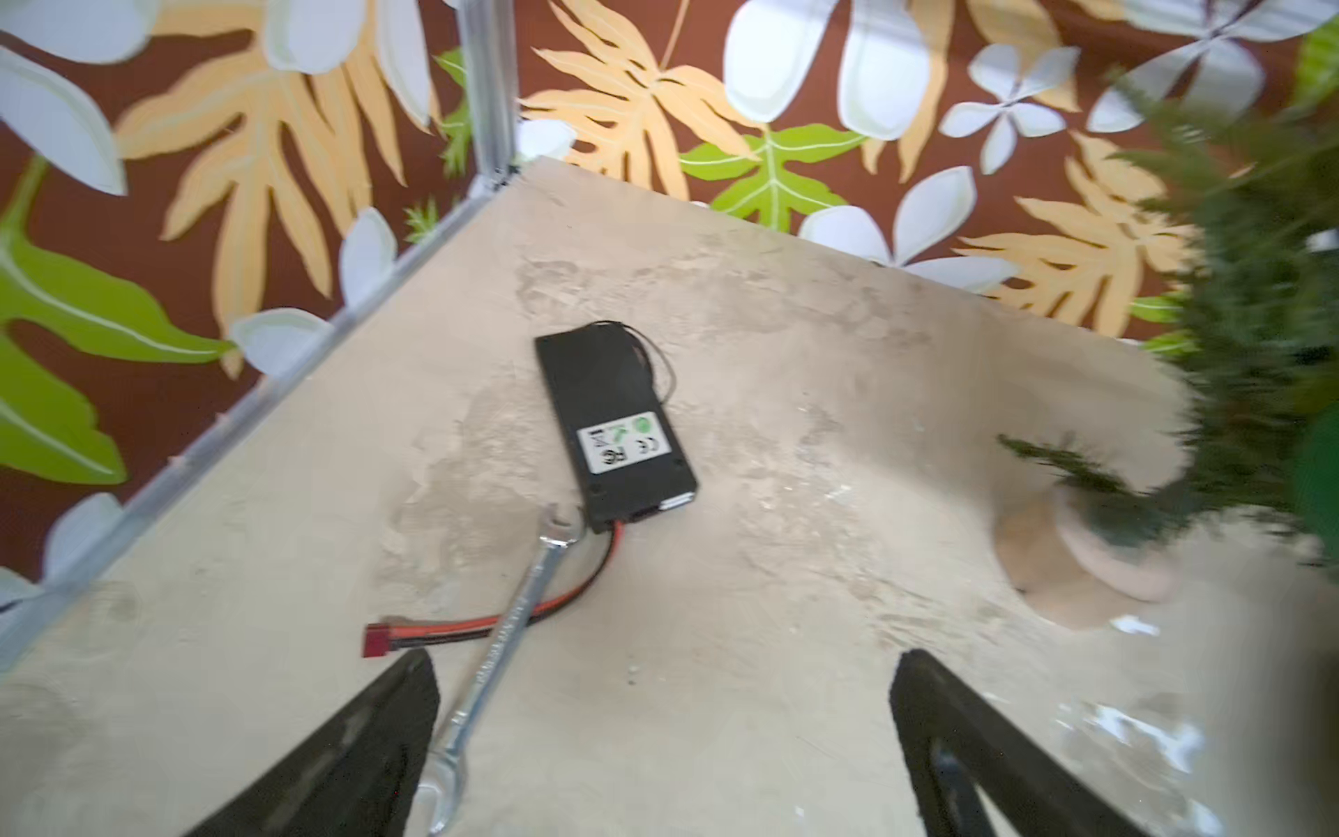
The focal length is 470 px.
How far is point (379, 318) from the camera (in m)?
0.350
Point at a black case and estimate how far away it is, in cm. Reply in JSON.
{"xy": [593, 358], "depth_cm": 32.6}
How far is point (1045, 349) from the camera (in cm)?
47.3
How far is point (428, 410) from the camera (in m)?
0.310
